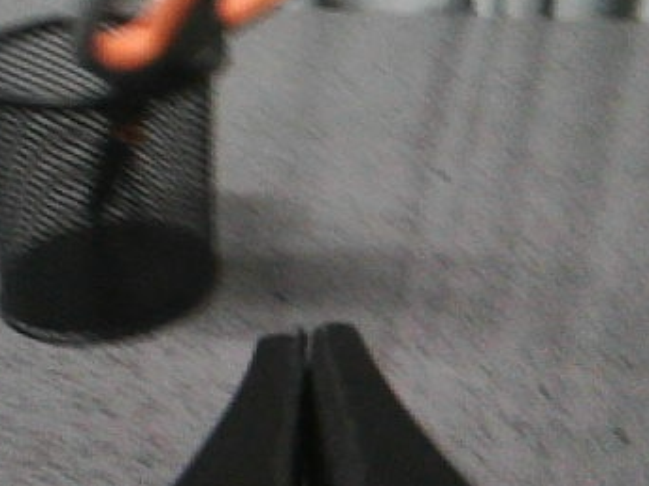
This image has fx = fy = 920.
[INFO] camera depth of the surface at (266, 355): 106 mm
[INFO] real distance the surface at (553, 228) to the surface at (353, 373): 307 mm
[INFO] greater camera distance (the surface at (240, 266), the surface at (151, 55)): the surface at (240, 266)
